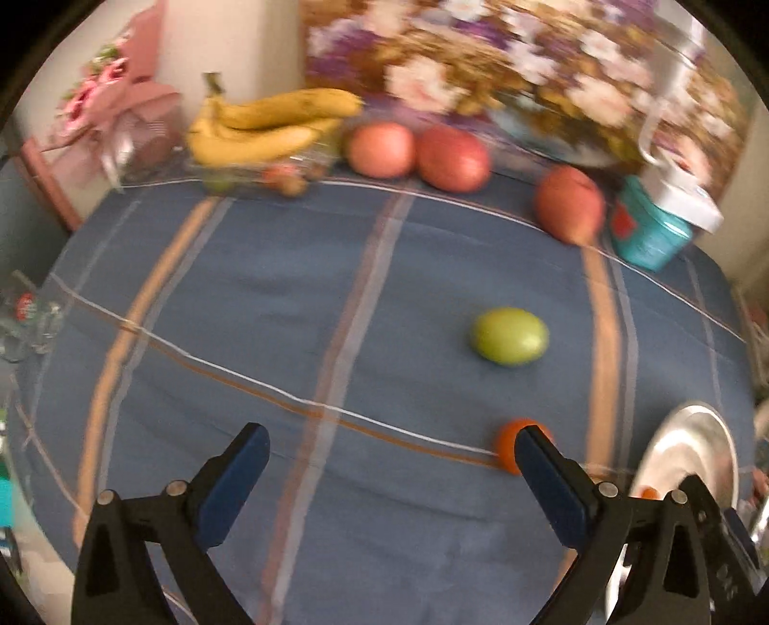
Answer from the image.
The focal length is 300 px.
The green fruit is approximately 4.0 cm in width.
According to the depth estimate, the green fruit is 18.0 cm from the camera.
